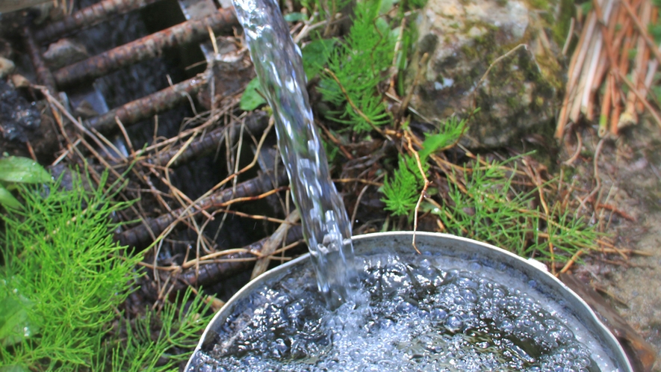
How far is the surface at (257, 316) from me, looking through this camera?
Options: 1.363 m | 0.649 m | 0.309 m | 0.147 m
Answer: 0.649 m
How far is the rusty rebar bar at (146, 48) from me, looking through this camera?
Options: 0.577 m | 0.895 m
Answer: 0.895 m
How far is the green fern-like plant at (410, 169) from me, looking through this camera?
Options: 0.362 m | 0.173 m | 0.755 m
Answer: 0.755 m
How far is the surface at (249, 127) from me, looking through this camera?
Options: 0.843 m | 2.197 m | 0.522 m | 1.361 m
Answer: 0.843 m
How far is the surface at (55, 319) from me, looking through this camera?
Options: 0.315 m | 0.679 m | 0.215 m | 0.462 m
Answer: 0.679 m
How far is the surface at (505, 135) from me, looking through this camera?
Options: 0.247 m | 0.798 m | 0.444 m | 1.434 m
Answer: 0.798 m
